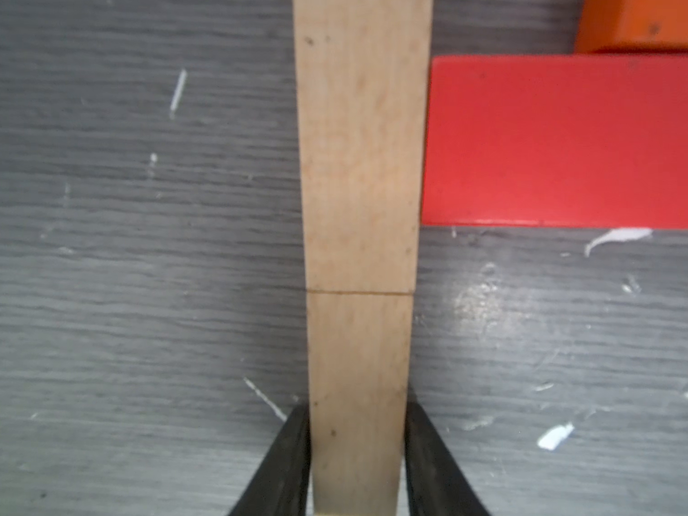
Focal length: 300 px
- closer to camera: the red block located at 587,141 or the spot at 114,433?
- That's the red block located at 587,141.
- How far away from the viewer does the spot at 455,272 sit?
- About 7.3 cm from the camera.
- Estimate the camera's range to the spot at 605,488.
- Estimated at 9.0 cm.
